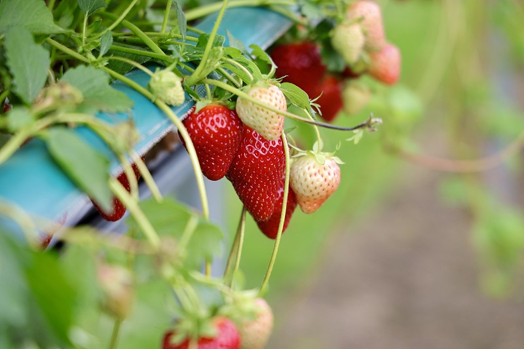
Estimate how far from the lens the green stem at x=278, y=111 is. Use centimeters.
48.2 centimeters
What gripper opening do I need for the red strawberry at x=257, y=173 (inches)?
1.3 inches
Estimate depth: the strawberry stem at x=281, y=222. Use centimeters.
52.3 centimeters
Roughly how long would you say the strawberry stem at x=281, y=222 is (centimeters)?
8.6 centimeters
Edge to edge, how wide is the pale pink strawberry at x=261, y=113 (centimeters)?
2.5 centimeters
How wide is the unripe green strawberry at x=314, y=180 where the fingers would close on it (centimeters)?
2.8 centimeters
